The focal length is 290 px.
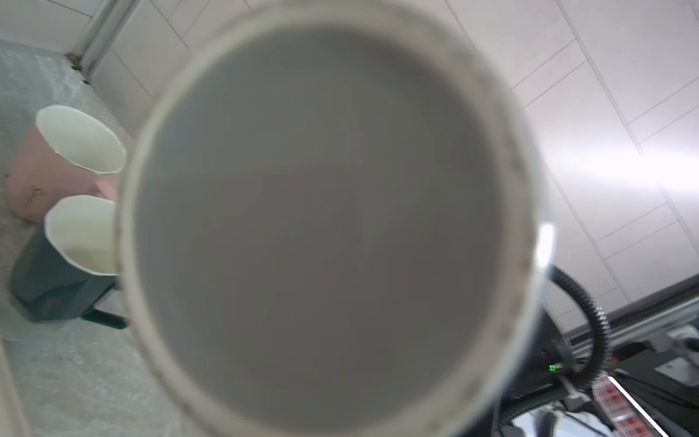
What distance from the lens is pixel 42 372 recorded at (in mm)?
236

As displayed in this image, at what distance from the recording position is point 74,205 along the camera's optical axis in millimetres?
237

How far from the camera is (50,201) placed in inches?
10.82

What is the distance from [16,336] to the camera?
234 millimetres

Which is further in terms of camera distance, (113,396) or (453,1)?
(453,1)

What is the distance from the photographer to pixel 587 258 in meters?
0.617

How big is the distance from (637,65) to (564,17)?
0.449 feet

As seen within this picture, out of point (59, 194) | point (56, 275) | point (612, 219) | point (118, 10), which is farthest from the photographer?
point (612, 219)

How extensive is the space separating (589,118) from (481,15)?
0.246 metres

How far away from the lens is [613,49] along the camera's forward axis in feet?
1.717

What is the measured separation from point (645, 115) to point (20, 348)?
886 millimetres

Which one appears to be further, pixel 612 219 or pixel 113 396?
pixel 612 219

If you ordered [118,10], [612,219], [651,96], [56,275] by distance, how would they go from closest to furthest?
[56,275], [118,10], [651,96], [612,219]

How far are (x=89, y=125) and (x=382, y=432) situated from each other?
1.366ft

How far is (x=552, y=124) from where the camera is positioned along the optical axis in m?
0.556

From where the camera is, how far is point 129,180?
0.187 feet

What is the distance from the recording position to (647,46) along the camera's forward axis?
52.0 centimetres

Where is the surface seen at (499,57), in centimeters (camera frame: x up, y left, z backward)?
(25.0, -24.6, -53.0)

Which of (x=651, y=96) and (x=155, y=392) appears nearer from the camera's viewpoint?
(x=155, y=392)

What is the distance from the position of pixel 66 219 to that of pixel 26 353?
126 mm

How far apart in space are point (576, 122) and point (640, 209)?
7.68 inches

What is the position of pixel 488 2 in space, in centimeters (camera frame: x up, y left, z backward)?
(32.2, -21.8, -50.9)

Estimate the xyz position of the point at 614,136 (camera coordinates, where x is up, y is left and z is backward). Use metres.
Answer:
(0.129, -0.446, -0.557)
